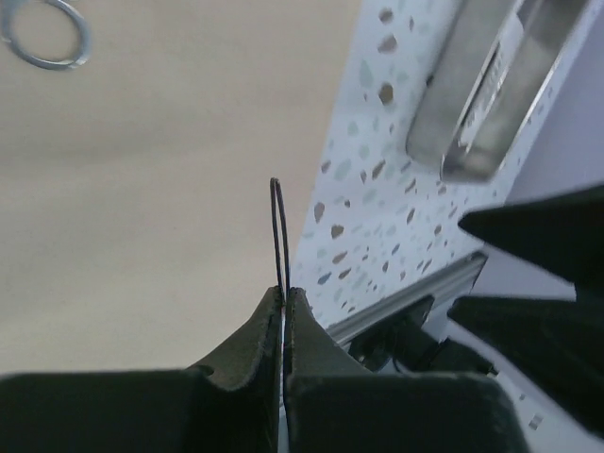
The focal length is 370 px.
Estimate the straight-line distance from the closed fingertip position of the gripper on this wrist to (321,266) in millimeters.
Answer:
216

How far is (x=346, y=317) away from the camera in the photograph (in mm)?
459

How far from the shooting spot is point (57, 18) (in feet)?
0.466

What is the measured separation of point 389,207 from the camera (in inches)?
15.41

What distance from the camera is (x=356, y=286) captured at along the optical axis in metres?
0.435

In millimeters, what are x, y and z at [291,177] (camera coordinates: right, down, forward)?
(-12, -38, 268)

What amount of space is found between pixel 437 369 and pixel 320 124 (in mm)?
387

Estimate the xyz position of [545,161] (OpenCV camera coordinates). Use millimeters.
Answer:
(403, -115, 620)

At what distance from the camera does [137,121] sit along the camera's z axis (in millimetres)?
180

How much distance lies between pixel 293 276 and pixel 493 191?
0.411m

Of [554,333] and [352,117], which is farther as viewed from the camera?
[352,117]

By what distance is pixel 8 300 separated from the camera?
181 mm

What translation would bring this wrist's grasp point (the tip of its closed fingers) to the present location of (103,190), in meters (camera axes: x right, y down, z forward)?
(-0.096, -0.044, 0.037)

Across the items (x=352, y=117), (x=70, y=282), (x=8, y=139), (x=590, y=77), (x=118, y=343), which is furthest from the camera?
(x=590, y=77)

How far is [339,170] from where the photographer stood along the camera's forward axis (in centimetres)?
30.6

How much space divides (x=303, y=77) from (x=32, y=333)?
0.703ft

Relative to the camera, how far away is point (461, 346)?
508 millimetres

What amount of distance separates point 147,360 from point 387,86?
0.278 m

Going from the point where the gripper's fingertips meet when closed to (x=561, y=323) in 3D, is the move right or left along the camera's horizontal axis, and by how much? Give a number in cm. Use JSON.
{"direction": "right", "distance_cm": 11.1}

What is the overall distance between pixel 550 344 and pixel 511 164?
0.510 meters

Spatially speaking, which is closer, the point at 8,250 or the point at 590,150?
the point at 8,250

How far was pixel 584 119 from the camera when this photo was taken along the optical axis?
1.866ft

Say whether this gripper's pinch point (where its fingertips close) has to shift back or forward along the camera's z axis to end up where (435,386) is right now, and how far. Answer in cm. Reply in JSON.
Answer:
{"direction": "back", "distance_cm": 11.5}

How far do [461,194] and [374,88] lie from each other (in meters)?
0.277

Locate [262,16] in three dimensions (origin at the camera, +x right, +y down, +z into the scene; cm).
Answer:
(-2.4, -11.4, 19.5)

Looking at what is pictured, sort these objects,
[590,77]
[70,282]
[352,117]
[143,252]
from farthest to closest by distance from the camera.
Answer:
[590,77], [352,117], [143,252], [70,282]
